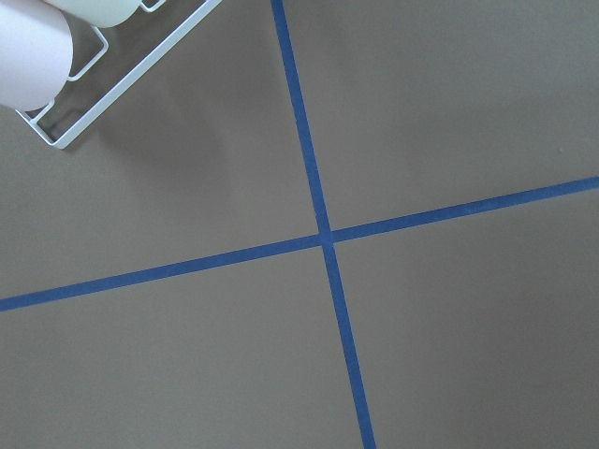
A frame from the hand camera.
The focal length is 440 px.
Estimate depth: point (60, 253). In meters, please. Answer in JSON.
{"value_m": 0.362}
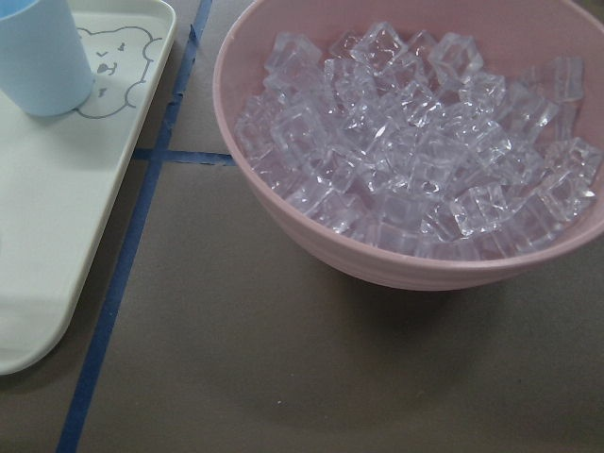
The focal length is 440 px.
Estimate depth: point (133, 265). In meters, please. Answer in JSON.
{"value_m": 0.261}
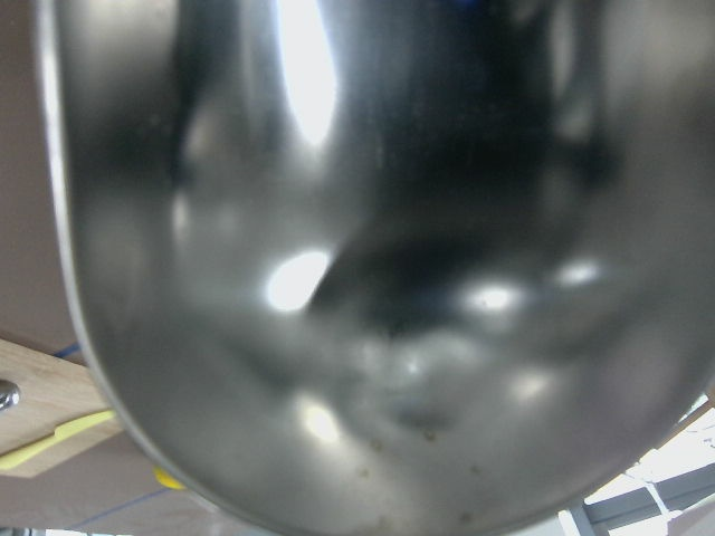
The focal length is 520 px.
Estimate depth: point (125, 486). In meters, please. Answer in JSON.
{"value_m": 0.795}
